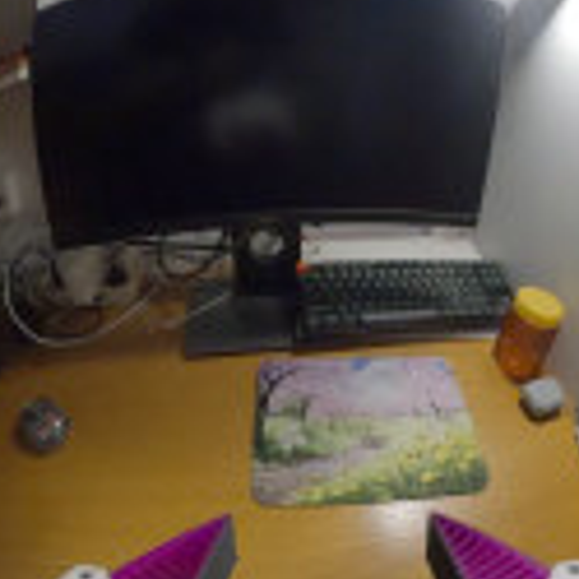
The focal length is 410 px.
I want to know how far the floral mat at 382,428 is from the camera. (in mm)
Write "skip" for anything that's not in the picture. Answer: 447 millimeters.
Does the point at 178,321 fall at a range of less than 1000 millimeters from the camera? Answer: Yes.
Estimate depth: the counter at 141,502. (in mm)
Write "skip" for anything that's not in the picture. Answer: 369 millimeters.
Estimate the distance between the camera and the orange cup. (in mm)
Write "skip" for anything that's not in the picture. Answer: 480 millimeters.
